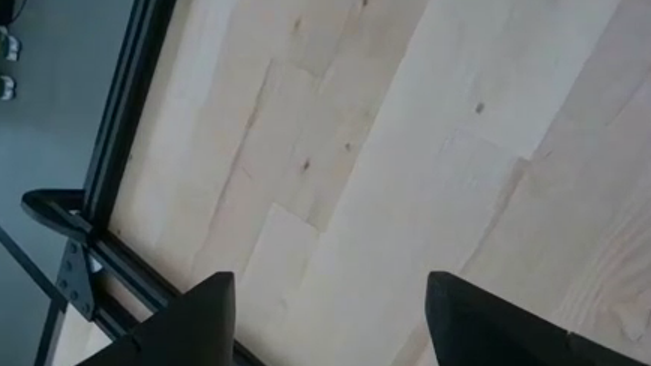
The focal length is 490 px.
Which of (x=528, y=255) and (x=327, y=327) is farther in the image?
(x=327, y=327)

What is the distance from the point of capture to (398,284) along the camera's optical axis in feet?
1.003

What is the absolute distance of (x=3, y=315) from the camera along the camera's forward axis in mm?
2189

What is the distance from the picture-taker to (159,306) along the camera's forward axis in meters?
0.383

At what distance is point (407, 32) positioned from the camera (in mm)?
305

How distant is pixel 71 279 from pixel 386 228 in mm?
313

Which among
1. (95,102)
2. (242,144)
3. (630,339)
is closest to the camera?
(630,339)

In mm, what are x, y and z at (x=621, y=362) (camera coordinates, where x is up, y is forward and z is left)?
(-24, 67, -40)

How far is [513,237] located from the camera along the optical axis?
273 mm

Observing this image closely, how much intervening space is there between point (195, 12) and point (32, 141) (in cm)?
204.3

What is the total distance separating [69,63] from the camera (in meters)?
1.919

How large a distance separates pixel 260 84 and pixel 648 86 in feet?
0.770

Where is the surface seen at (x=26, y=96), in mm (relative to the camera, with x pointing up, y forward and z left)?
(384, 2075, 1328)

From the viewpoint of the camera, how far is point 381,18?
0.313 metres

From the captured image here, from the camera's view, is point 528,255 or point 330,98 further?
point 330,98

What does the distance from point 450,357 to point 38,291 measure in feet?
7.784

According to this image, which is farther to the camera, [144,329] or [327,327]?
[327,327]

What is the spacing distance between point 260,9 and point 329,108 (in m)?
0.096

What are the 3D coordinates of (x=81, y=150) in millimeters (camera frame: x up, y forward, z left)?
(129, 1871, 971)

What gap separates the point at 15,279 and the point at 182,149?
222.3cm

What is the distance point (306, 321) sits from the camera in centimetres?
33.8

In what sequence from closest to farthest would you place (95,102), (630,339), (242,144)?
(630,339) → (242,144) → (95,102)

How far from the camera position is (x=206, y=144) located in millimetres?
387
